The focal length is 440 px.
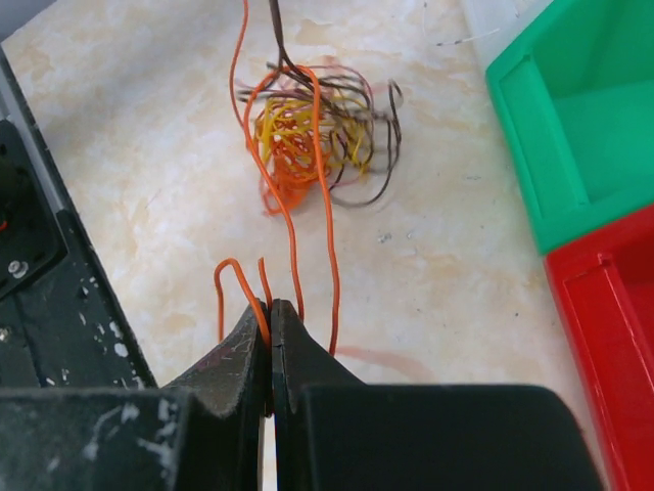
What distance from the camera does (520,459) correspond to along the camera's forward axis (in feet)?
0.104

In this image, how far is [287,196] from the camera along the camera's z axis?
0.297 metres

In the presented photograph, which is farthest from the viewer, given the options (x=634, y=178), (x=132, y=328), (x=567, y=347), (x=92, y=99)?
(x=92, y=99)

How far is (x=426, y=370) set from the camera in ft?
0.768

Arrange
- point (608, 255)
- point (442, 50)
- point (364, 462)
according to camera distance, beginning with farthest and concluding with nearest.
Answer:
point (442, 50), point (608, 255), point (364, 462)

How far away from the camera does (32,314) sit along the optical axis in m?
0.302

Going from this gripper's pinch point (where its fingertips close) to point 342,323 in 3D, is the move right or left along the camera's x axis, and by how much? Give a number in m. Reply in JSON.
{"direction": "right", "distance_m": 0.027}

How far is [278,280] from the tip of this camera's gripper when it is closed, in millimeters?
128

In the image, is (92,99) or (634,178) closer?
(634,178)

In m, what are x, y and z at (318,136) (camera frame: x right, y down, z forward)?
(-0.006, -0.070, 0.287)

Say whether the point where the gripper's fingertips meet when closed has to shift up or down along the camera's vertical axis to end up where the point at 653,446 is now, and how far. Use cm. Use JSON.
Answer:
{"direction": "down", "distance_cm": 5.0}

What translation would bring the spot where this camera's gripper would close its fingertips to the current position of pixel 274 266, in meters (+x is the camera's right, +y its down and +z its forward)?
(-0.016, -0.008, 0.132)

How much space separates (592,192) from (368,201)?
0.402 feet

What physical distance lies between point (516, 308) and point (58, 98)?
0.444m

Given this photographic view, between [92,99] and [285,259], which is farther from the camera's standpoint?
[92,99]

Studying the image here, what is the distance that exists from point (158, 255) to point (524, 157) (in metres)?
0.237

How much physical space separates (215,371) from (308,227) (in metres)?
0.207

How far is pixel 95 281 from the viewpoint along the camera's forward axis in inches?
12.02

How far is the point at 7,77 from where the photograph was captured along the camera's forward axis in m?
0.457

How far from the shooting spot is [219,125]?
0.346 meters

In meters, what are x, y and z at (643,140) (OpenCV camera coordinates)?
(0.175, -0.058, 0.261)

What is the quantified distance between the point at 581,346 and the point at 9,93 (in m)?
0.547

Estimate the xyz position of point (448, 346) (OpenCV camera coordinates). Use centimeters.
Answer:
(6.3, 5.3, 23.7)

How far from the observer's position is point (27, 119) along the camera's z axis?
1.364ft

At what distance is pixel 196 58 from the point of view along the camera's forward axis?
388mm

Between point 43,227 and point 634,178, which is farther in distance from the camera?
point 43,227

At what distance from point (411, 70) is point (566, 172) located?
5.95 inches
